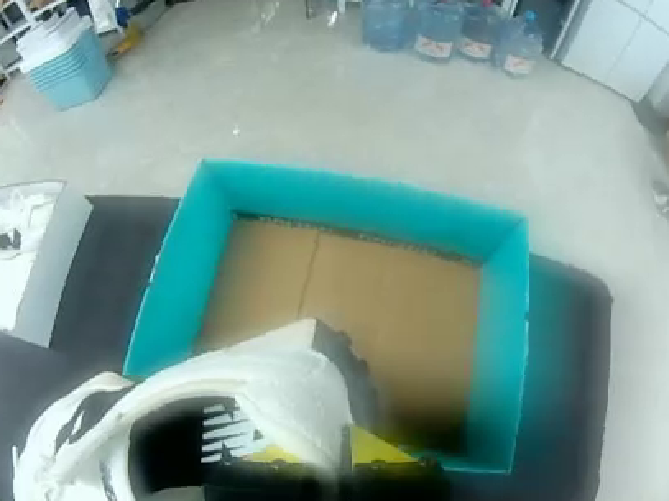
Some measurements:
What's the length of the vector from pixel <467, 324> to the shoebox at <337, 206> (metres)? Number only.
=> 0.244
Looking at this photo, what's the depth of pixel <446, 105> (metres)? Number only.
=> 1.694
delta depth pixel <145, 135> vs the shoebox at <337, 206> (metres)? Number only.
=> 1.276
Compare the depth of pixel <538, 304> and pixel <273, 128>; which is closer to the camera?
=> pixel <538, 304>
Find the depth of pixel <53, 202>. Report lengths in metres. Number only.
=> 0.483
